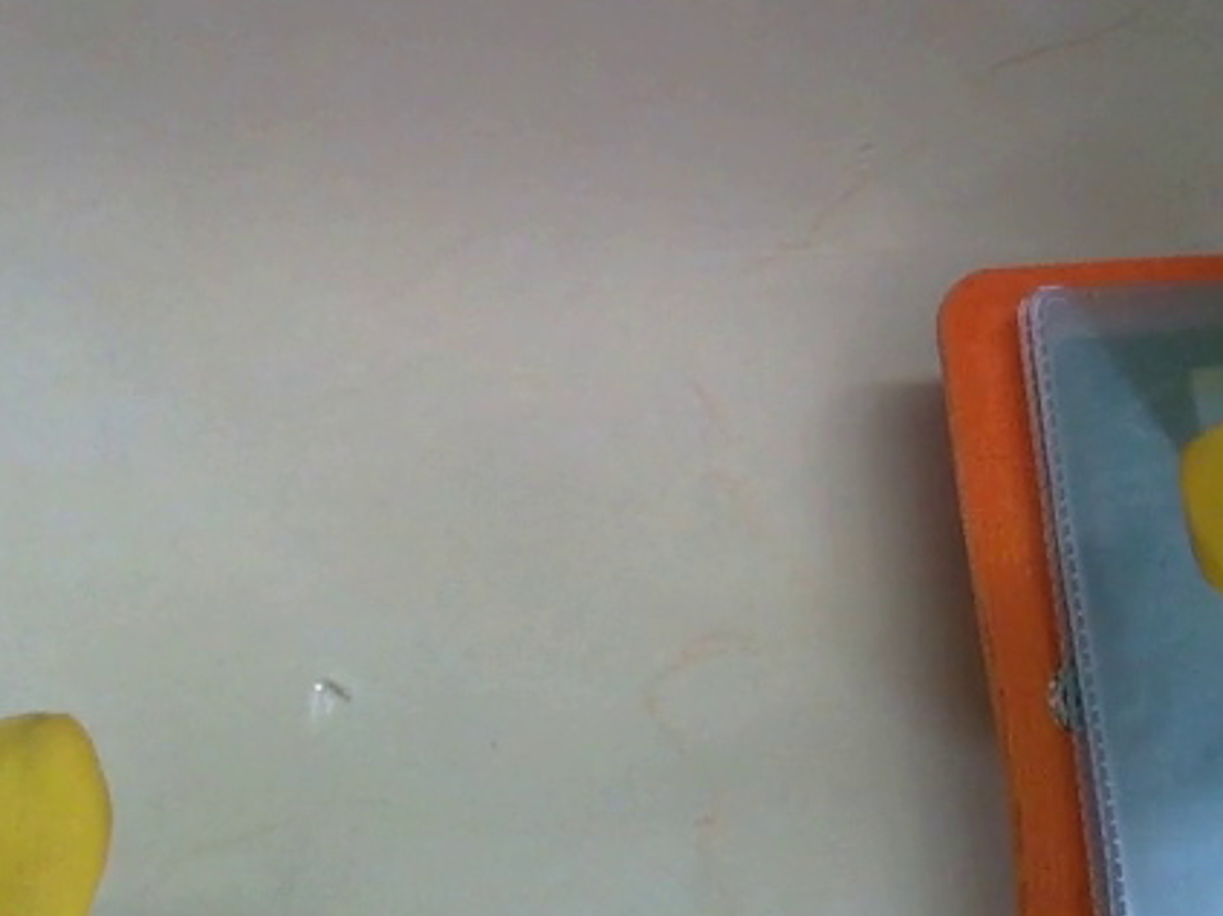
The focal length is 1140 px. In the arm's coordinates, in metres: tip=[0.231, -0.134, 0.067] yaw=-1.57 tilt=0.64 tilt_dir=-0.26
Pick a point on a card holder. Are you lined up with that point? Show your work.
Card holder: at (1131, 365)
Going straight down, the gripper lands at: (590, 692)
Error right in the image ≈ 0.063 m
Error up in the image ≈ 0.039 m
Image right, in the arm's axes = (cos(yaw), sin(yaw)) = (cos(-1.57), sin(-1.57)) = (0.001, -1.000)
Image up, in the arm's axes = (-sin(yaw), cos(yaw)) = (1.000, 0.001)
Move = error right · image right + error up · image up = 0.063 · (0.001, -1.000) + 0.039 · (1.000, 0.001) = (0.039, -0.063) m
Goal = tip + move = (0.231, -0.134) + (0.039, -0.063) = (0.270, -0.197) m
Distance to move = √(0.039² + (-0.063)²) = 0.074 m
Lined up (within 0.02 m)? 0.074 ≥ 0.02, so no
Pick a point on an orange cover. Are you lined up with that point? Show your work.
Orange cover: at (978, 327)
Going straight down, the gripper lands at: (590, 692)
Error right in the image ≈ 0.045 m
Error up in the image ≈ 0.044 m
Image right, in the arm's axes = (cos(yaw), sin(yaw)) = (cos(-1.57), sin(-1.57)) = (0.001, -1.000)
Image up, in the arm's axes = (-sin(yaw), cos(yaw)) = (1.000, 0.001)
Move = error right · image right + error up · image up = 0.045 · (0.001, -1.000) + 0.044 · (1.000, 0.001) = (0.044, -0.045) m
Goal = tip + move = (0.231, -0.134) + (0.044, -0.045) = (0.275, -0.179) m
Distance to move = √(0.044² + (-0.045)²) = 0.063 m
Lined up (within 0.02 m)? 0.063 ≥ 0.02, so no
